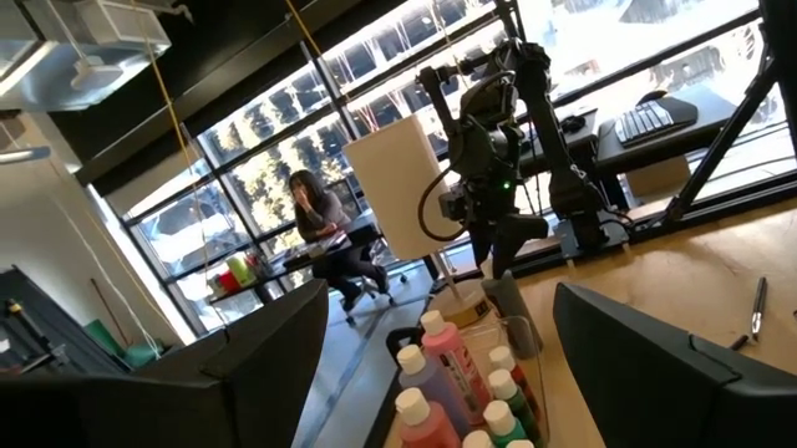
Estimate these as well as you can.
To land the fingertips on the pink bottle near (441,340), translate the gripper 3.8 cm right, 25.3 cm down and 33.5 cm forward.
